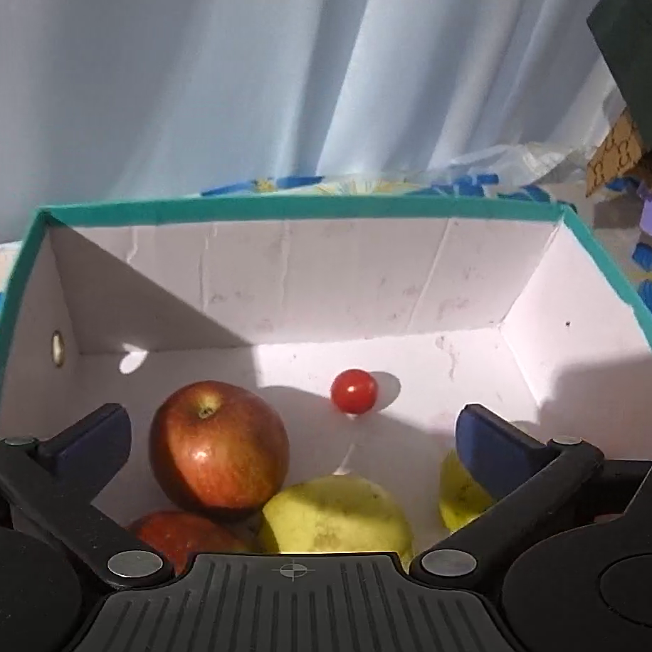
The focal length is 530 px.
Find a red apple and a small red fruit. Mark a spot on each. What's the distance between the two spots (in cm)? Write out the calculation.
Red apple: pixel (220, 445), depth ≈ 20.7 cm
Small red fruit: pixel (354, 387), depth ≈ 27.7 cm
Difference across the image ≈ 6.3 cm
Depth difference = 27.7 - 20.7 = 7.0 cm
Distance = sqrt(difference across the image^2 + depth difference^2) = sqrt(6.3^2 + 7.0^2) = 9.4 cm
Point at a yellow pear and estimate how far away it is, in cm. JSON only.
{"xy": [331, 512], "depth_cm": 19.0}
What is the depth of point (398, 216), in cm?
26.4
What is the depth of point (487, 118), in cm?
46.9
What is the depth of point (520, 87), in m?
0.449
